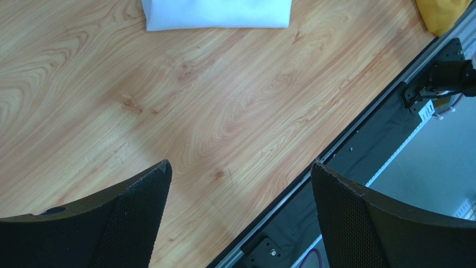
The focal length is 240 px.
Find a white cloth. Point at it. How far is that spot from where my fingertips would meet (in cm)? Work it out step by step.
Where the fingertips would meet: pixel (240, 167), depth: about 14.9 cm
White cloth: pixel (171, 14), depth: about 31.7 cm
Forward = object depth - fingertip depth = 31.7 - 14.9 = 16.8 cm
Right of the fingertips: about -9.2 cm
Down from the fingertips: about -18.0 cm
Total distance = sqrt(forward^2 + right^2 + down^2) = sqrt(16.8^2 + (-9.2)^2 + (-18.0)^2) = 26.3 cm
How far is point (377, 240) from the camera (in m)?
0.076
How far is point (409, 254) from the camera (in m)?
0.061
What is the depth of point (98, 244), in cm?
7.4
